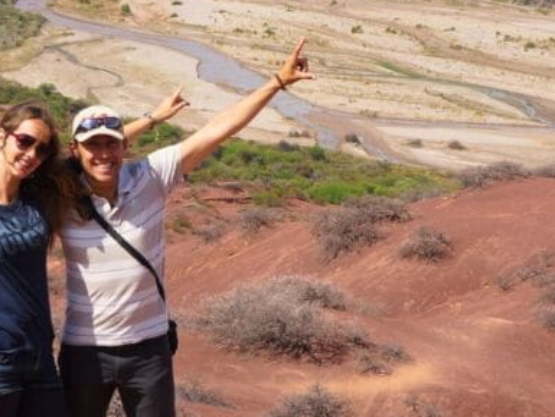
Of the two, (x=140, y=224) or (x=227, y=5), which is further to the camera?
(x=227, y=5)

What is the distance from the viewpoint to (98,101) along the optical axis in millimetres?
42919

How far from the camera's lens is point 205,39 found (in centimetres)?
5745

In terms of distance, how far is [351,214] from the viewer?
20.3 metres

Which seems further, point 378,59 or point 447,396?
point 378,59

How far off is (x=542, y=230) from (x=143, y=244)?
16.5m

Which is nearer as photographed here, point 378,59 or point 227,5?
point 378,59

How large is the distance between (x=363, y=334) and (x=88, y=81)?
117 feet

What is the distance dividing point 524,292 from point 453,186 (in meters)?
14.2

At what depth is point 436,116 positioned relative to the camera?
43569 millimetres

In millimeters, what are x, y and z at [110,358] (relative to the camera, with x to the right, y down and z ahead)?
(-693, 620, 4164)

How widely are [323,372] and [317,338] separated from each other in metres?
0.60

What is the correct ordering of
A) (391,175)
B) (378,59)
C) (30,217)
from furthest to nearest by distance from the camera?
(378,59), (391,175), (30,217)

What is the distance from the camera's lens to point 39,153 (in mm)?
3976

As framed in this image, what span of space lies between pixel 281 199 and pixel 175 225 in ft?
14.2

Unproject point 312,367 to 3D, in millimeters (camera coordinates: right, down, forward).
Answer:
(418, 1928, 12284)

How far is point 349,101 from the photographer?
4535 cm

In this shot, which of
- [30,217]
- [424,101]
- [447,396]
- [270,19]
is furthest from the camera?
[270,19]

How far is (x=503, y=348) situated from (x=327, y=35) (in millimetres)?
48967

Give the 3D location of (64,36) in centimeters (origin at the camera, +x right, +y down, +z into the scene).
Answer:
(-1203, -967, 5657)

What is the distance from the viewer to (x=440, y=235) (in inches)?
750

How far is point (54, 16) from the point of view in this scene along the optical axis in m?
63.3

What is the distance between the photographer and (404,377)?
38.4 ft
